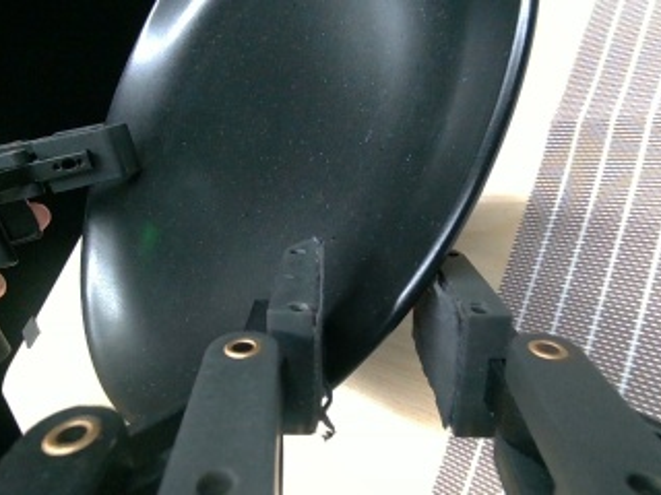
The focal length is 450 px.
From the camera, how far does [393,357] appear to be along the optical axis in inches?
8.12

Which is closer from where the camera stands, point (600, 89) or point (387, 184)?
point (387, 184)

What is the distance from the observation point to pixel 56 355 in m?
0.424

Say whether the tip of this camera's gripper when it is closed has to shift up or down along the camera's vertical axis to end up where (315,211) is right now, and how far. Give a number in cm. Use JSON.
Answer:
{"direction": "up", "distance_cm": 1.9}

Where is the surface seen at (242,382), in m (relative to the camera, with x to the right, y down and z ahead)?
(-0.012, 0.019, 0.062)

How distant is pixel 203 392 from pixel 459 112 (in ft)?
0.222

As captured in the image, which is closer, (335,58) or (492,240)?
(335,58)

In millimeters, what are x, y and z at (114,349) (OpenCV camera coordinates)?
(-86, 41, 177)

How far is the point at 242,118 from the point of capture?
181 millimetres

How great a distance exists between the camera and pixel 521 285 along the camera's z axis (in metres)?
0.183

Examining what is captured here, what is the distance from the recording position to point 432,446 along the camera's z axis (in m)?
0.178

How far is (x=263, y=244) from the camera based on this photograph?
0.149 meters

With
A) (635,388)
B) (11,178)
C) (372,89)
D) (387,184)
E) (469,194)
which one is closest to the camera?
(469,194)

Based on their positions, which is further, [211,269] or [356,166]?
[211,269]

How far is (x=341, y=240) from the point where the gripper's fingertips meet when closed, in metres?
0.012

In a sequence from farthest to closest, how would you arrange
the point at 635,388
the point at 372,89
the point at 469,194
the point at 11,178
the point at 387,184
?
the point at 11,178
the point at 635,388
the point at 372,89
the point at 387,184
the point at 469,194

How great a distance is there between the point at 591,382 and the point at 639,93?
17.6 cm

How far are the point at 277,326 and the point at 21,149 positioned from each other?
18.4cm

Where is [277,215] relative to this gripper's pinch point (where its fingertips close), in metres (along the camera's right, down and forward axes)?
(-0.027, -0.019, 0.038)

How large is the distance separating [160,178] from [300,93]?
0.278 feet

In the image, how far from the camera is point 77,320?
1.405 ft

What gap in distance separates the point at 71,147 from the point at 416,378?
18.5 centimetres

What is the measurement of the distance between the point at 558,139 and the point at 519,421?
0.170m

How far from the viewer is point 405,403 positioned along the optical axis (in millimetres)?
193

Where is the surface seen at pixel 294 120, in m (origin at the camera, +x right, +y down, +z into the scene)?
(-0.013, -0.046, 0.161)

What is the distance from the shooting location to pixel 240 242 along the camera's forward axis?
6.36 inches

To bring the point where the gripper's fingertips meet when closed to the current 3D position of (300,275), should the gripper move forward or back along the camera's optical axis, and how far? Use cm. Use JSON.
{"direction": "back", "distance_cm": 2.8}
